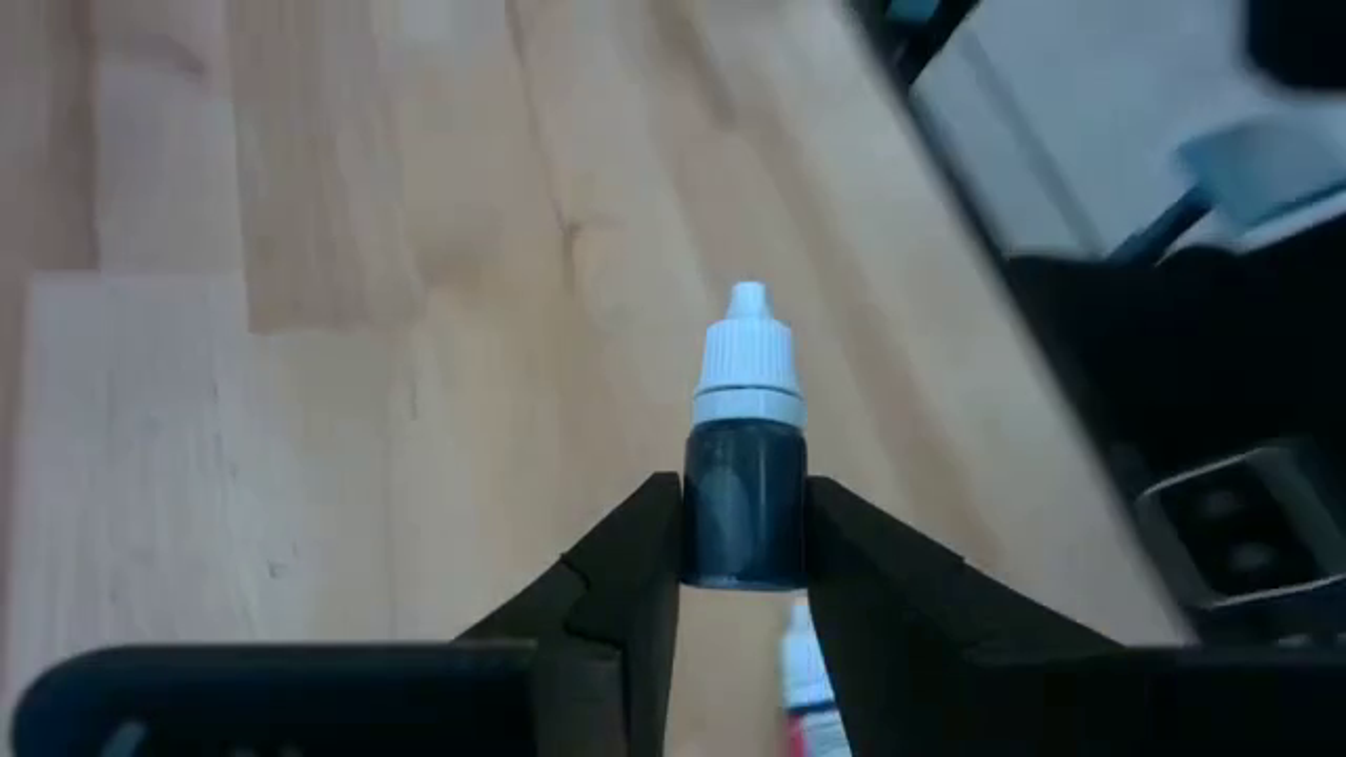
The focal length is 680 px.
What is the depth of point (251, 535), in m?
0.151
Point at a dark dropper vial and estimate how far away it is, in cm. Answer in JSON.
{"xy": [745, 472], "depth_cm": 9.7}
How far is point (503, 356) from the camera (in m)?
0.194
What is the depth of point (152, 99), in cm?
19.1
